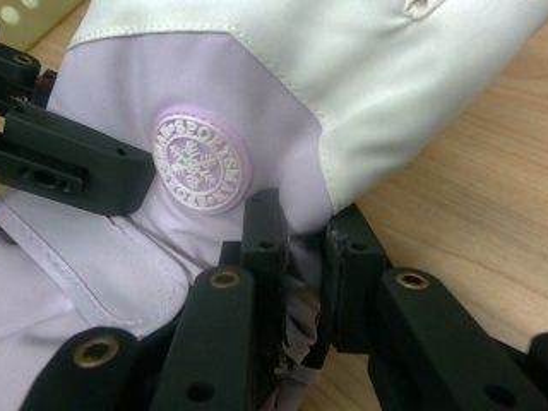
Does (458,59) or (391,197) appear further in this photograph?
(391,197)

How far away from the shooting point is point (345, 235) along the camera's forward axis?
0.08 m

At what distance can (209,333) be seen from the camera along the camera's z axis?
0.05 m

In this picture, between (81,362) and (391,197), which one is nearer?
(81,362)

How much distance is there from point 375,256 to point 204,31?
5.6 centimetres

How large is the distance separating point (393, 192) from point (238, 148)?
88mm

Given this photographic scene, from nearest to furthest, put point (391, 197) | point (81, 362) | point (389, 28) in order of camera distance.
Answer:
point (81, 362) < point (389, 28) < point (391, 197)

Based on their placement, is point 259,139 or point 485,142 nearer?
point 259,139

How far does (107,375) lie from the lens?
49 mm

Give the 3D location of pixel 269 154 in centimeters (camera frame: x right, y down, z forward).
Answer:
(-0.1, -1.2, 8.5)

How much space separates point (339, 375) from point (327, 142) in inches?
3.33

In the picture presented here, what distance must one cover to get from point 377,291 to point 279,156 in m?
0.04

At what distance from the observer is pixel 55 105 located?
0.09 meters

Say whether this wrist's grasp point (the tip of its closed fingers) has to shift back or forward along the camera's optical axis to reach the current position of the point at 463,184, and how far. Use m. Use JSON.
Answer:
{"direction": "forward", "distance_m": 0.035}

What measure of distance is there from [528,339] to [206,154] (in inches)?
4.62

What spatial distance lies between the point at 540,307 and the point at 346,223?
8.7 cm

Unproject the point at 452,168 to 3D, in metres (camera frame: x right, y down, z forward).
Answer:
(0.071, -0.015, 0.151)

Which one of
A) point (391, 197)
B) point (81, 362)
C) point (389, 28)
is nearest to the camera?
point (81, 362)

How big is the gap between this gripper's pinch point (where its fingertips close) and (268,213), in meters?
0.03

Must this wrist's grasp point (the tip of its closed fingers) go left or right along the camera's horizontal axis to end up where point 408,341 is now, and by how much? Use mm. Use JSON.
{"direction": "right", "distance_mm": 16}

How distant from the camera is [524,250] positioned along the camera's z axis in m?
0.13

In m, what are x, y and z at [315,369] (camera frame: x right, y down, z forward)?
(0.011, 0.043, 0.098)

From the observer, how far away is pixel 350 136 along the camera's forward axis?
0.08 metres

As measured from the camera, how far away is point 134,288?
85 millimetres

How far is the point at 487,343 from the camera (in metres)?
0.05

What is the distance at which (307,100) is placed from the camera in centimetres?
7.8

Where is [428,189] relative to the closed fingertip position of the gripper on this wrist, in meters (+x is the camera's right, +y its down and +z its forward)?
(0.057, -0.013, 0.036)
